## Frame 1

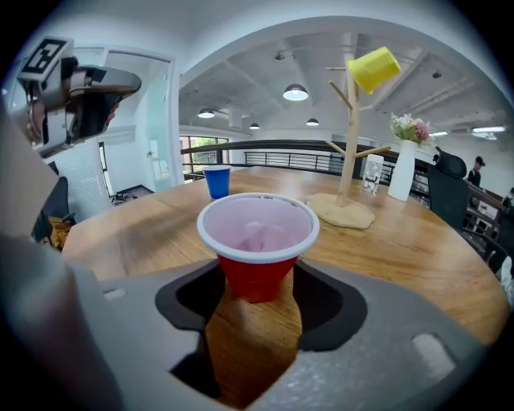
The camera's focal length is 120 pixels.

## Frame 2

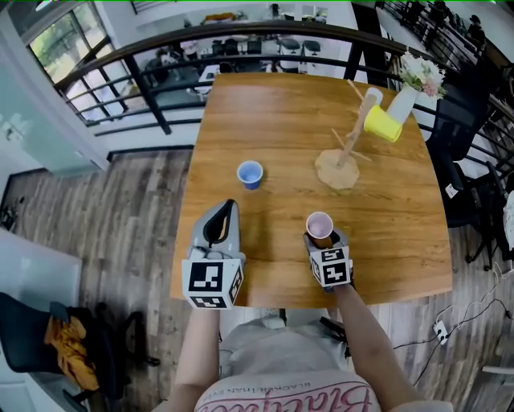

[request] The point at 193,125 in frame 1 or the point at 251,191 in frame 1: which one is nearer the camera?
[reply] the point at 251,191 in frame 1
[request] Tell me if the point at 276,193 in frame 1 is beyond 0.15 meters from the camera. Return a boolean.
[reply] true
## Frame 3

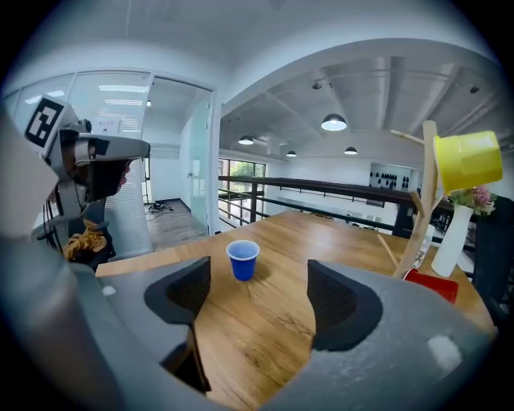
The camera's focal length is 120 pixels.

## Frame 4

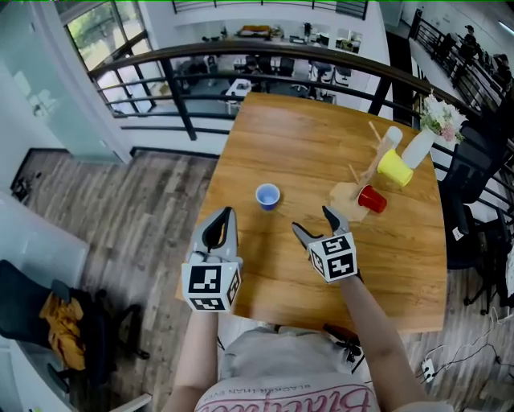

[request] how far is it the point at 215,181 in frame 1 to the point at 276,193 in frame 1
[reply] roughly 0.170 meters
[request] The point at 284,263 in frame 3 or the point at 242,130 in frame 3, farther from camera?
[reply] the point at 242,130 in frame 3
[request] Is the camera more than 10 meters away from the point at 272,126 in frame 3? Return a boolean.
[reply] false
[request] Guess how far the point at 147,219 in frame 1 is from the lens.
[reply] roughly 0.188 meters
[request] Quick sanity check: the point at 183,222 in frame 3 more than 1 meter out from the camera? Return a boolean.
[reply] true
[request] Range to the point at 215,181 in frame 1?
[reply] roughly 0.268 meters
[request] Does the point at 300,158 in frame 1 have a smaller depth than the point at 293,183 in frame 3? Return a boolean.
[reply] false
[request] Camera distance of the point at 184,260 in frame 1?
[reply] roughly 0.120 meters
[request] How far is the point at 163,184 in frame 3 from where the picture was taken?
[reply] roughly 3.601 meters
